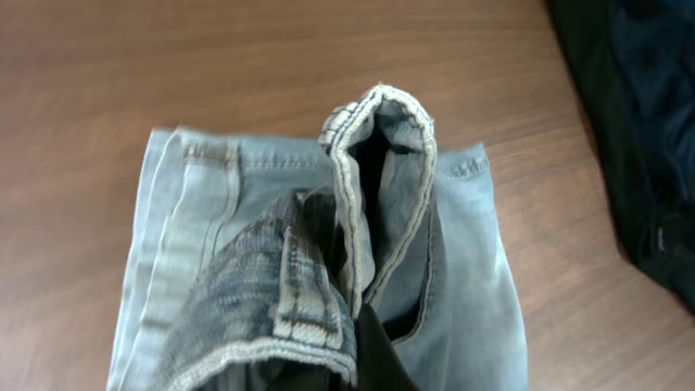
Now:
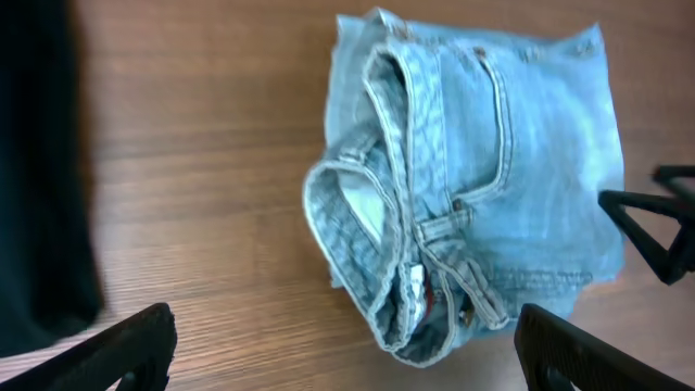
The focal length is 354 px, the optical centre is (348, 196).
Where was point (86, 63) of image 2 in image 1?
out of view
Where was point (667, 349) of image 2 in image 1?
[607, 342]
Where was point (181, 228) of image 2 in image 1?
out of view
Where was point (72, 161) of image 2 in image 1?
out of view
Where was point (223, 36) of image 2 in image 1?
out of view
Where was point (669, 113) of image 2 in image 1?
[539, 97]
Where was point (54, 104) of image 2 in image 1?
out of view
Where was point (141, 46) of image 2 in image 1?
out of view
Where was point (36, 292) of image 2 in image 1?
out of view
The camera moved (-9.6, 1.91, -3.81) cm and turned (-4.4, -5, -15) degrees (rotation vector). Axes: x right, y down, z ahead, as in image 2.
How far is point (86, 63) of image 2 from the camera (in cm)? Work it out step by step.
Match in image 1: out of view, so can't triangulate
Estimated depth ≈ 22.0 cm
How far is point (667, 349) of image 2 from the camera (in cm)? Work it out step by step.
Match in image 1: (607, 342)
Lens distortion: small
Corrected for the turn = (607, 342) rotated by (4.4, 5, 15) degrees = (601, 387)
Shift in x = 601 - 667 = -66 px
Pixels from centre = 601 - 348 = 253 px
Depth = (focal length * move right - pixels from centre * move ahead) / shift = (354 * (-9.6) - 253 * (-3.81)) / (-66) = (-3398.4 - (-963.93)) / (-66) = -2434.47 / (-66) = 36.9 cm
